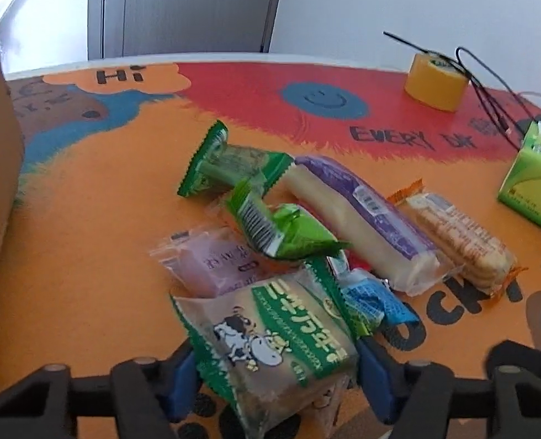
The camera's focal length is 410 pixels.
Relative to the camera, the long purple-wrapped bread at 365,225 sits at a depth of 23.0cm.
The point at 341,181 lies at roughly 24.9cm from the camera.
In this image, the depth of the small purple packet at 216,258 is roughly 19.6cm.
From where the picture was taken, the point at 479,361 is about 20.2cm away.
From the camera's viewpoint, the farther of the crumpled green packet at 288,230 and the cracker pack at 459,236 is the cracker pack.
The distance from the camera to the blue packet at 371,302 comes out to 18.8cm.
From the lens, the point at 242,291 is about 14.5cm away.
